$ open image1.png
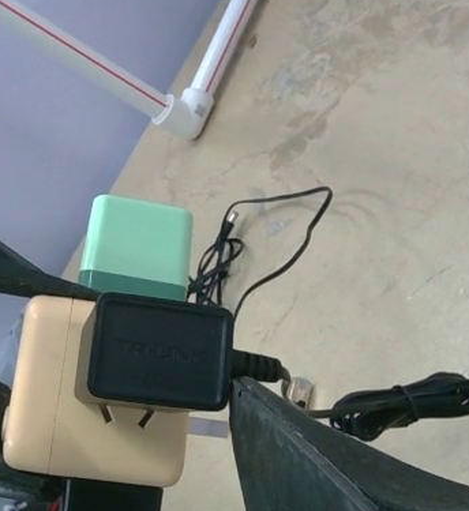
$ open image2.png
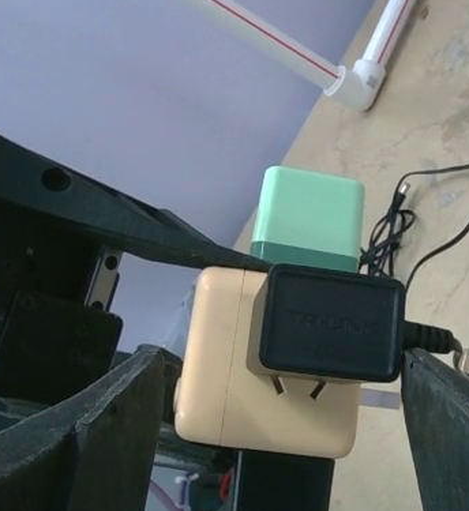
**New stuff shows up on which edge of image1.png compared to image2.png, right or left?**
right

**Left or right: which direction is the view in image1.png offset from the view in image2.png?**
right

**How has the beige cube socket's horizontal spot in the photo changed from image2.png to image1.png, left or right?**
left

